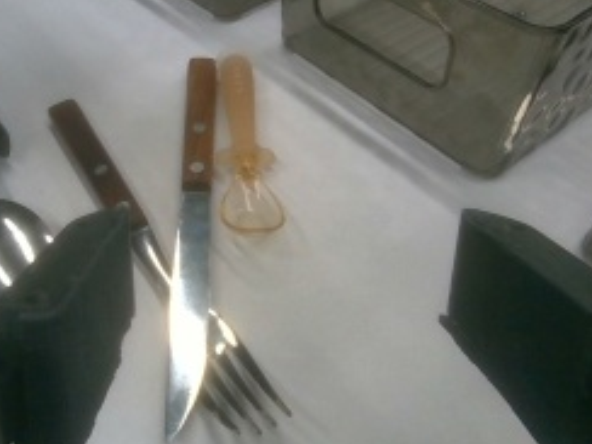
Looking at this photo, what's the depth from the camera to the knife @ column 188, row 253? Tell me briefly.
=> 21.3 cm, roughly.
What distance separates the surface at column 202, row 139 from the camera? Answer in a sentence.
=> I'd say 24.8 cm.
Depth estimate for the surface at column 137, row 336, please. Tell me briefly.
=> Roughly 19.4 cm from the viewpoint.
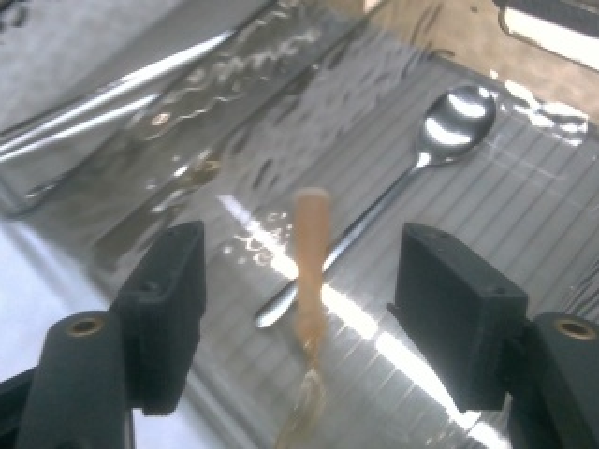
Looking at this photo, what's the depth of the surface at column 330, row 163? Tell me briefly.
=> 25.2 cm, roughly.
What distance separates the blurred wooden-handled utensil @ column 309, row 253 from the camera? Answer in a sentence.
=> I'd say 21.9 cm.
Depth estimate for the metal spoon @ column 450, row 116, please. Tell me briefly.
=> Roughly 23.5 cm from the viewpoint.
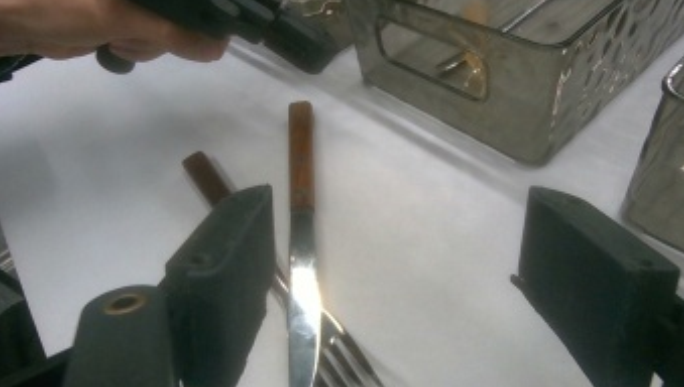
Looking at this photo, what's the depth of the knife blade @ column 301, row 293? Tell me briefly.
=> 21.6 cm, roughly.
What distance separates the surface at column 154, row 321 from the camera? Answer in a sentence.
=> I'd say 6.2 cm.
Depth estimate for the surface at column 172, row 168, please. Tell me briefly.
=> Roughly 30.3 cm from the viewpoint.
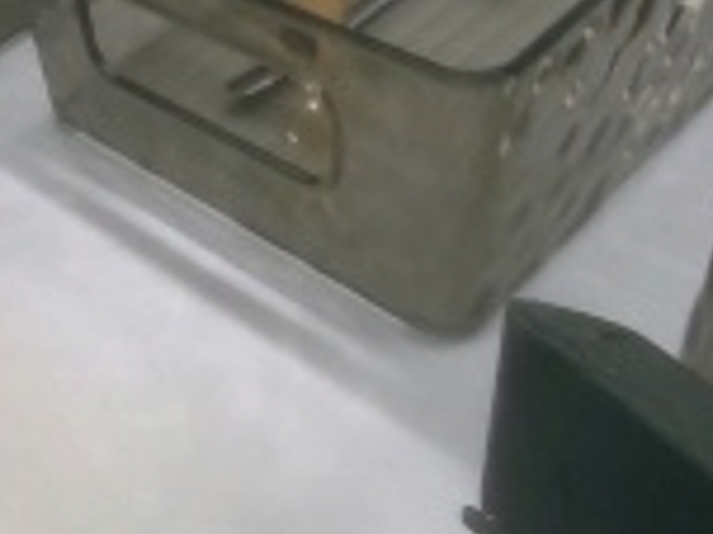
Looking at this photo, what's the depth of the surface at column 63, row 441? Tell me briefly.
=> 22.8 cm, roughly.
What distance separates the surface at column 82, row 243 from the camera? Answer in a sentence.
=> I'd say 27.2 cm.
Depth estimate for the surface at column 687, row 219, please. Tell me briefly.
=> Roughly 27.9 cm from the viewpoint.
